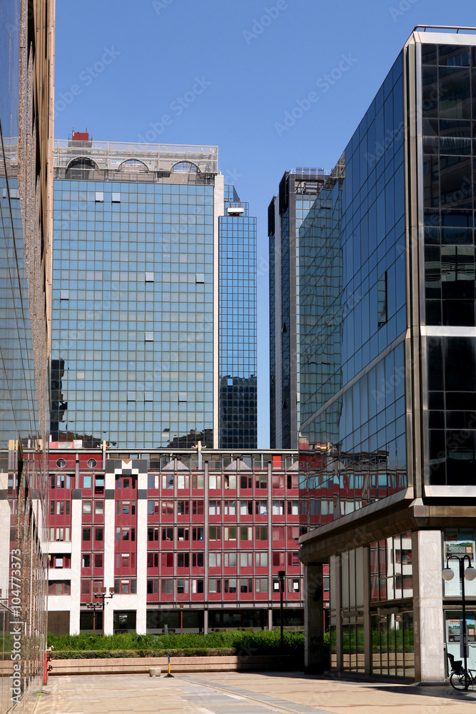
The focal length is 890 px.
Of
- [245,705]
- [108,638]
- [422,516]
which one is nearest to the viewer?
[245,705]

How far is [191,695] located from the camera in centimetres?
3619

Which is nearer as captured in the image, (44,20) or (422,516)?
(44,20)

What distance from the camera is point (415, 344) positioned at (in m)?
38.0

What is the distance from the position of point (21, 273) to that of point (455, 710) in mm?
19674

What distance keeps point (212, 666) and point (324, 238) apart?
29.5 m

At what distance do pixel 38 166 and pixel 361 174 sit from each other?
91.2 feet

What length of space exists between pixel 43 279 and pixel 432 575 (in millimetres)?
19242

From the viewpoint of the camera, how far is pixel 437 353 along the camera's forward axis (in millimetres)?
37844

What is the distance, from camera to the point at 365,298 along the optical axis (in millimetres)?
45500

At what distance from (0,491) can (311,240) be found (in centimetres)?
5091

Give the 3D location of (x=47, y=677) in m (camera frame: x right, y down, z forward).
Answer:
(-10.95, 18.44, 51.09)

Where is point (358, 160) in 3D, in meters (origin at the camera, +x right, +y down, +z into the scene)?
(6.56, -10.69, 48.34)

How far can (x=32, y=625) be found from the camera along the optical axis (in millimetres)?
24750

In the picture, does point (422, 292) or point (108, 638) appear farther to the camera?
point (108, 638)

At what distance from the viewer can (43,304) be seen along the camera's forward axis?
1194 inches

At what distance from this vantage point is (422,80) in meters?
39.5

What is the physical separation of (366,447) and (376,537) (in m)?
4.53

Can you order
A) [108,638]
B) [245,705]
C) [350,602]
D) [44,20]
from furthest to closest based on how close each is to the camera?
1. [108,638]
2. [350,602]
3. [245,705]
4. [44,20]

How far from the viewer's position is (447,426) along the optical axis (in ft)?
122

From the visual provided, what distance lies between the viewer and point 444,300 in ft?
126

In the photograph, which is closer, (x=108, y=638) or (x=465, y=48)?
(x=465, y=48)

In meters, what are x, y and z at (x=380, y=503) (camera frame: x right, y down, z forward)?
(6.42, 6.56, 39.97)
